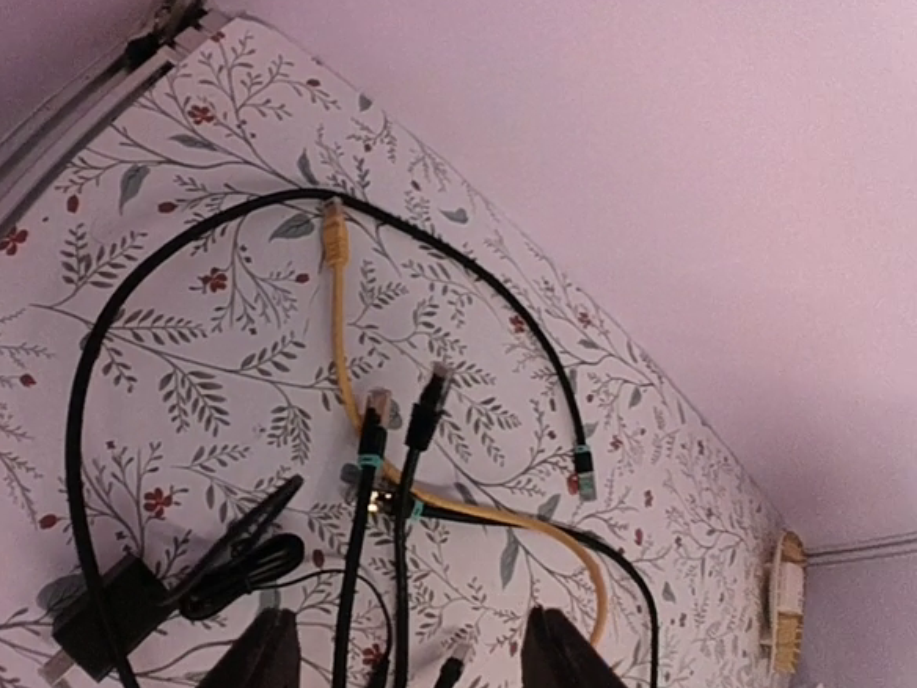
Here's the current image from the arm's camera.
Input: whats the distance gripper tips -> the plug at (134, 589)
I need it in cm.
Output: I'd put it at 13.6 cm.
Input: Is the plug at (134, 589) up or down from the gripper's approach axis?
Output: Move down.
